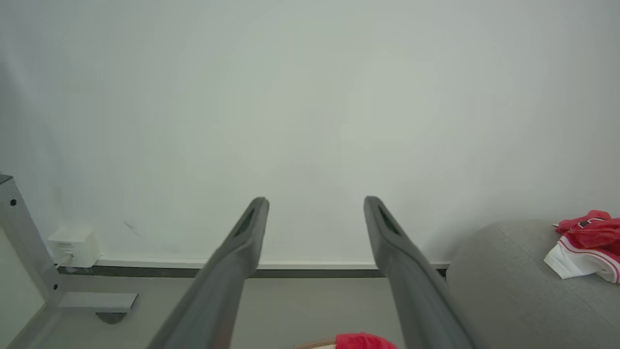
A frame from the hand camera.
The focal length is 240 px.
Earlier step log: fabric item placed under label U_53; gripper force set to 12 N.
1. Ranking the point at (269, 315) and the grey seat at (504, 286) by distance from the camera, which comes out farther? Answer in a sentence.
Of the pair the point at (269, 315) and the grey seat at (504, 286), the one farther out is the point at (269, 315).
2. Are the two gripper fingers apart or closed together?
The two gripper fingers are apart, with a clear gap between them.
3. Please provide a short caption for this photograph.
Robot gripper facing a plain white wall
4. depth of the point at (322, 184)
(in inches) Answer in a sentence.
In camera coordinates, the point at (322, 184) has a depth of 24.5 inches.
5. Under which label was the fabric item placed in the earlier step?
U_53
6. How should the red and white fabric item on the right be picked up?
Pinch a fold gently and lift.
